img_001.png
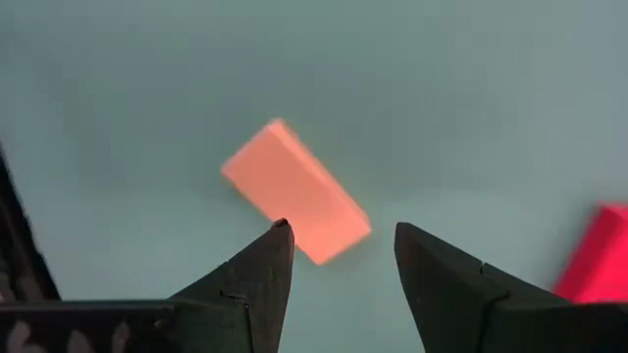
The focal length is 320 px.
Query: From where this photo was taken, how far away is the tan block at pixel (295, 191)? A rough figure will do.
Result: 0.14 m.
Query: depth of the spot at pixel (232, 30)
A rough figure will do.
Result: 0.12 m.
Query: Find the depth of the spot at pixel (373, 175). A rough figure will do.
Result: 0.14 m.
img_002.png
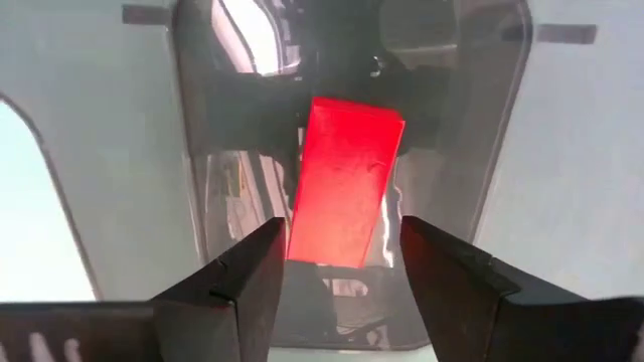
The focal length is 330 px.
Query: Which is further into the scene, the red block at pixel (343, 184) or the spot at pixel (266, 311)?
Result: The red block at pixel (343, 184).
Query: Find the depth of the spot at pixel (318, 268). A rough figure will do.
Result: 0.15 m.
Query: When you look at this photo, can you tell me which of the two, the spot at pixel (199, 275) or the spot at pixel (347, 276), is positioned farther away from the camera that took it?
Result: The spot at pixel (347, 276).
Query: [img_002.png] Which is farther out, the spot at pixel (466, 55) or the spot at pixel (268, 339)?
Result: The spot at pixel (466, 55).
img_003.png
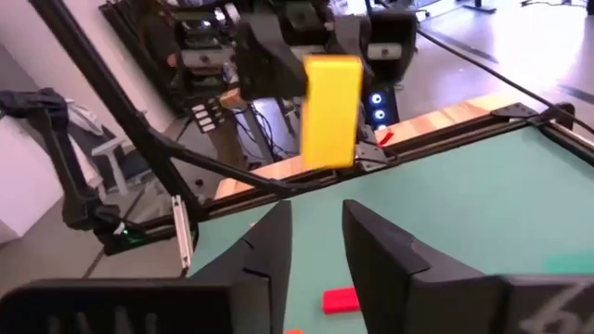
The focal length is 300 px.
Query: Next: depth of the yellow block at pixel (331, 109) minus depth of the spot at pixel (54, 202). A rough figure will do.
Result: -3.37 m.
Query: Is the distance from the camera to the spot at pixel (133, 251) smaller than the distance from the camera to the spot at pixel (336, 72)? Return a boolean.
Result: False
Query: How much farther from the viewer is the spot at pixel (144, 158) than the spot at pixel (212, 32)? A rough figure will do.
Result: 0.40 m.
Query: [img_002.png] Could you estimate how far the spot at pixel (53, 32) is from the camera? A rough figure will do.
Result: 0.11 m.
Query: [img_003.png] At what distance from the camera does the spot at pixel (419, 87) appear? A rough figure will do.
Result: 2.94 m.
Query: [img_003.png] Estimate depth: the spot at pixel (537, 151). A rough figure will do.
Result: 0.53 m.
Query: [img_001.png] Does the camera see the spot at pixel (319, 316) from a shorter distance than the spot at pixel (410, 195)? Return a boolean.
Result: False
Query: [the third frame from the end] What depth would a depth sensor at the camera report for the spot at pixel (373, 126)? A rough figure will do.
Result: 0.13 m.
